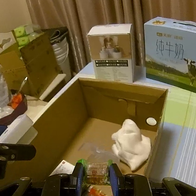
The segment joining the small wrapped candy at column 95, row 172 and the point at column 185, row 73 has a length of 48.7 cm.
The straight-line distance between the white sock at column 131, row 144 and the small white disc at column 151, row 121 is 8.4 cm.
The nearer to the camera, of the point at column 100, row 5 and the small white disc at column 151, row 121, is the small white disc at column 151, row 121.
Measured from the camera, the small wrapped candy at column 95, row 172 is 12.0 cm away.
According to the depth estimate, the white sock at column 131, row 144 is 34.2 cm from the camera.
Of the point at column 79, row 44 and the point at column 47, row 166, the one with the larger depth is the point at column 79, row 44.
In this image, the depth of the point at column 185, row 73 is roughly 49.7 cm.
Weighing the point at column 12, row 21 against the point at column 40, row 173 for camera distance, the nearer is the point at column 40, row 173.
